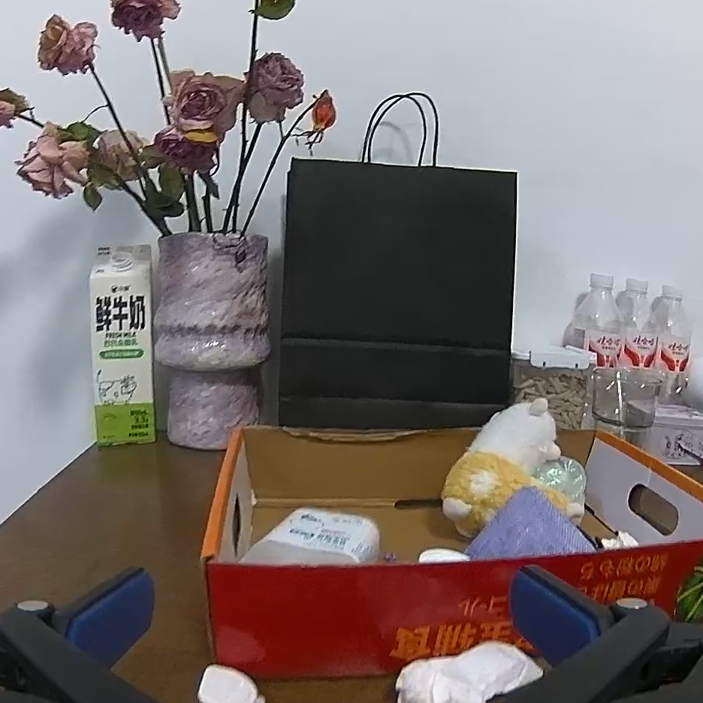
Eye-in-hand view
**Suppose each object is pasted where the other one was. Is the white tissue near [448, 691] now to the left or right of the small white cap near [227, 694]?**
Left

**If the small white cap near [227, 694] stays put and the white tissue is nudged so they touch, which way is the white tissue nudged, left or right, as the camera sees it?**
Left

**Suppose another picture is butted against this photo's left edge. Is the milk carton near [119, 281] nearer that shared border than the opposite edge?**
Yes

